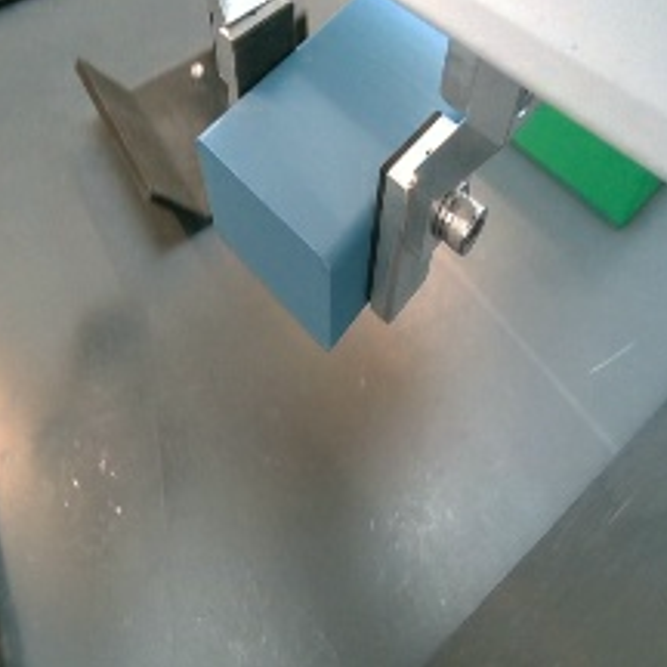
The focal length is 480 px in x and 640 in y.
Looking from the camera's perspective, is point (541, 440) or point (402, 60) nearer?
point (402, 60)

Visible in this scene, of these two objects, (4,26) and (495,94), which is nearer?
(495,94)

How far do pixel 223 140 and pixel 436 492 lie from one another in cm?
14.9

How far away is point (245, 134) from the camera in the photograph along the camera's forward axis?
0.122 meters

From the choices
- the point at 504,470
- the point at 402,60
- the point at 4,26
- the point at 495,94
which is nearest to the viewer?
the point at 495,94

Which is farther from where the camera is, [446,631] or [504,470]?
[504,470]

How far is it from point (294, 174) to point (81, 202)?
0.235 m

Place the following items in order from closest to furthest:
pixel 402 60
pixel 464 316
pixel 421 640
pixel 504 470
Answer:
pixel 402 60, pixel 421 640, pixel 504 470, pixel 464 316

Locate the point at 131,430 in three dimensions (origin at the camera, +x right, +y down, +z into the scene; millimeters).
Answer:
(-97, 35, 226)

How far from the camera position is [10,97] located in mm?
342

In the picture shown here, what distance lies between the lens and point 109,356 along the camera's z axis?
24.4 centimetres

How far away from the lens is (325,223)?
0.362 ft

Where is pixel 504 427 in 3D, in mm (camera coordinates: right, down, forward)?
(79, 33, 230)

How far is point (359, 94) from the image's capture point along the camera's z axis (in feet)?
0.414

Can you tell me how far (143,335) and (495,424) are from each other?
180mm

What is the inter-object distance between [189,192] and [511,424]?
7.93 inches

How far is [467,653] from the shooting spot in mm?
176

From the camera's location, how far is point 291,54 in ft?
0.447

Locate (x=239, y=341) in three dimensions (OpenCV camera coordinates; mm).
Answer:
(-49, 3, 249)

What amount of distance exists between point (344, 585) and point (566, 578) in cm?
8.2

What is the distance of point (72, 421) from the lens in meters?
0.228

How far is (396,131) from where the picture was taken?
4.74 inches

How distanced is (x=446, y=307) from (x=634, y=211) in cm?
12.0
